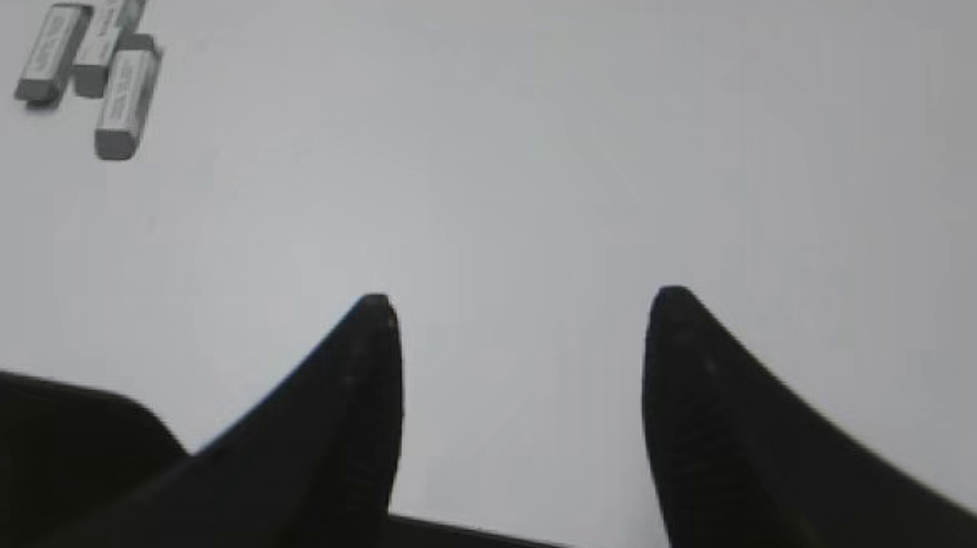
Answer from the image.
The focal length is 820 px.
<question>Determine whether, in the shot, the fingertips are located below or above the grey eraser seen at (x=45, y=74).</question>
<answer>below</answer>
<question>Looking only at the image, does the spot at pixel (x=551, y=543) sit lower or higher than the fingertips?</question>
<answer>lower</answer>
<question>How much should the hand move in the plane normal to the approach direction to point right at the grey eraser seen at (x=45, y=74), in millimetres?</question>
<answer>218 millimetres left, then 38 millimetres down</answer>
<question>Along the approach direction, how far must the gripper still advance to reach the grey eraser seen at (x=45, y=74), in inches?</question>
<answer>10.8 inches</answer>
